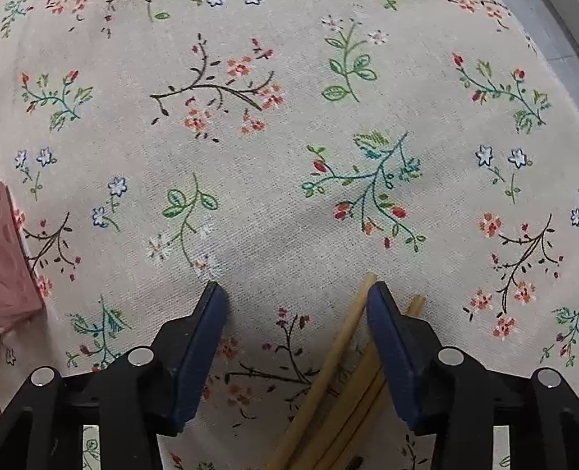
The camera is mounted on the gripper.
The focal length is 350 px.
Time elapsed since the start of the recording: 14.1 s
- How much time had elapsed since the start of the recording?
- 14.1 seconds
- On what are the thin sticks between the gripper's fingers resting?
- The sticks are resting on a cloth with a floral pattern.
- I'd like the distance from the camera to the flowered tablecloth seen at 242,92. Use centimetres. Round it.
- About 13 cm.
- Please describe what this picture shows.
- The picture shows the two dark fingers of a gripper over a pale cloth printed with flowers and leafy sprigs, with several thin tan sticks near the right finger and part of a pink object at the left edge.
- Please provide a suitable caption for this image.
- A robotic gripper is poised above thin tan sticks on a floral cloth.
